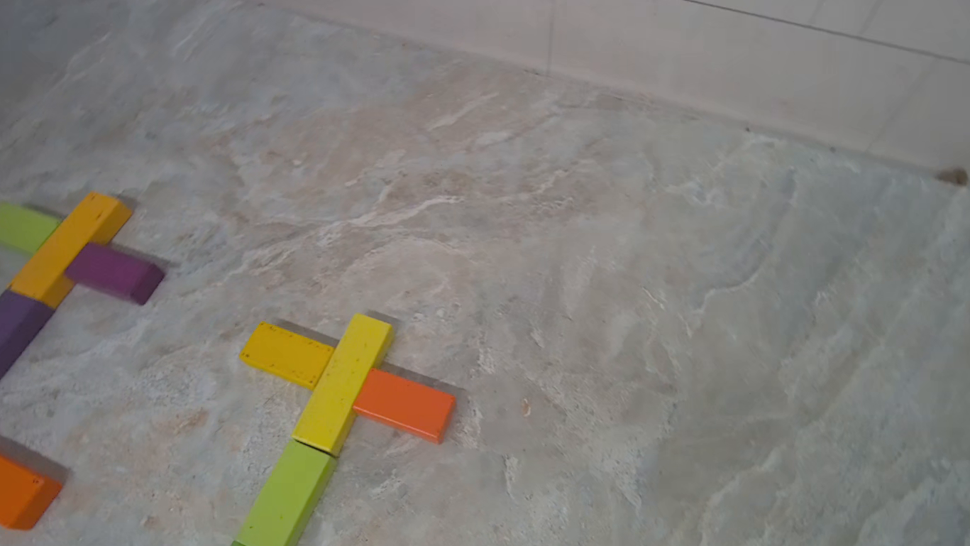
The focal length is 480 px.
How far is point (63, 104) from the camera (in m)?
0.462
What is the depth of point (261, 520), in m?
0.285
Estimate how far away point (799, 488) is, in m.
0.307
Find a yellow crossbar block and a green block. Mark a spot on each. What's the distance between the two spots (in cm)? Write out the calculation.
Yellow crossbar block: at (328, 414), depth ~ 31.4 cm
Green block: at (300, 476), depth ~ 29.6 cm
Difference in the image plane ~ 3.5 cm
Depth difference = 31.4 - 29.6 = 1.8 cm
Distance = sqrt(difference in the image plane**2 + depth difference**2) = sqrt(3.5**2 + 1.8**2) = 3.9 cm
